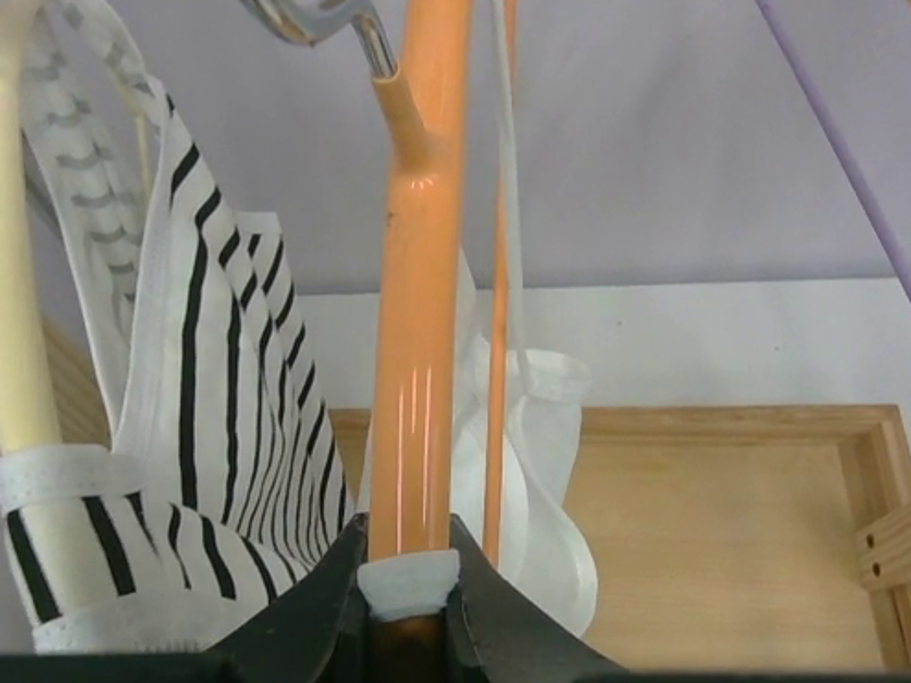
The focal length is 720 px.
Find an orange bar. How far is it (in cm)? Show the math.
Location: (416, 326)
Edge pixels: (384, 273), (456, 276)
Span in pixels = √((456 − 384)² + (276 − 273)²) = 72 px
Real span ≈ 1.1 cm
Distance = focal length × real span / span in pixels = 720 × 1.1 / 72 = 11.0 cm
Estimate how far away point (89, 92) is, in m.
0.28
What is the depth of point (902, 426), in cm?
56.8
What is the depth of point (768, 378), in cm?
65.5
